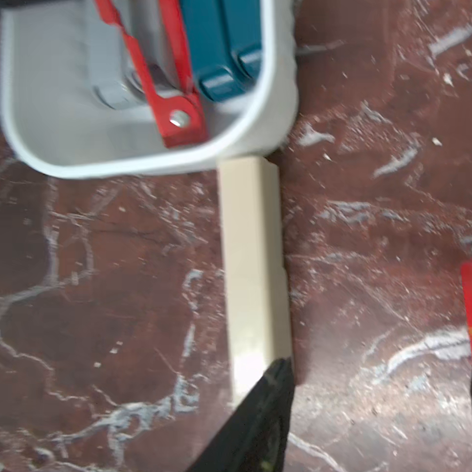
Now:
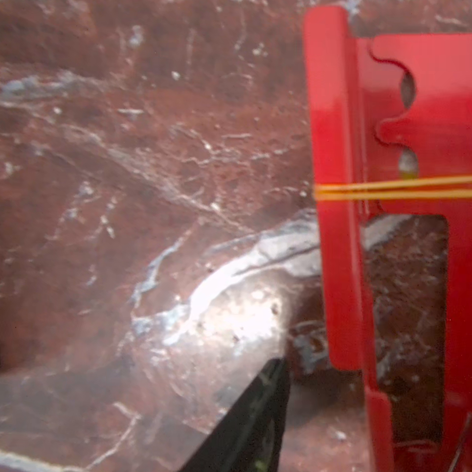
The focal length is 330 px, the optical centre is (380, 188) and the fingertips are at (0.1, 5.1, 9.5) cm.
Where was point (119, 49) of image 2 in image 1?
[377, 245]
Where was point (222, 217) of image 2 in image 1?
[409, 323]
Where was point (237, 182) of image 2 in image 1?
[418, 308]
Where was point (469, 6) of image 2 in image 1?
out of view
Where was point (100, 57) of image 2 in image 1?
[368, 248]
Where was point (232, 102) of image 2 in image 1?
[420, 273]
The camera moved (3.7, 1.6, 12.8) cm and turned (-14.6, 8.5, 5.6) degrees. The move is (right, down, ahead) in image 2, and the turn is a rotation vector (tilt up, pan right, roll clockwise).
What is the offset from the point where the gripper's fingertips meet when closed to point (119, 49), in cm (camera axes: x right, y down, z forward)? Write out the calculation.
Same point in image 1: (377, 245)
Lens distortion: small
Without the rotation = (377, 245) rotated by (14.6, -8.5, -5.6) degrees = (329, 163)
Parallax in x = 329 - 119 = 210 px
Pixels from centre = 329 - 380 = -51 px
Depth = (focal length * move right - pixels from centre * move ahead) / parallax = (330 * 3.7 - (-51) * 12.8) / 210 = (1221 - (-652.8)) / 210 = 1873.8 / 210 = 8.9 cm
Right of the camera ≈ -7.0 cm
Down from the camera ≈ -3.5 cm
Offset = (right, down, depth) - fingertips = (-7.0, -3.5, 8.9) - (0.1, 5.1, 9.5) = (-7.1, -8.6, -0.6) cm
Would the fingertips close on that exact spot? no
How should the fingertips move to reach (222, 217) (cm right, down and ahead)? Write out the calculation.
Same point in image 1: (409, 323)
Lens distortion: small
Without the rotation = (409, 323) rotated by (14.6, -8.5, -5.6) degrees = (368, 231)
Parallax in x = 368 - 222 = 146 px
Pixels from centre = 368 - 380 = -12 px
Depth = (focal length * move right - pixels from centre * move ahead) / parallax = (330 * 3.7 - (-12) * 12.8) / 146 = (1221 - (-153.6)) / 146 = 1374.6 / 146 = 9.4 cm
Right of the camera = (x - centre x) * depth / focal length = (222 - 380) * 9.4 / 330 = -4.5 cm
Down from the camera = (y - centre y) * depth / focal length = (217 - 188) * 9.4 / 330 = 0.8 cm
Offset = (right, down, depth) - fingertips = (-4.5, 0.8, 9.4) - (0.1, 5.1, 9.5) = (-4.6, -4.3, -0.1) cm
Would the fingertips close on that exact spot? no
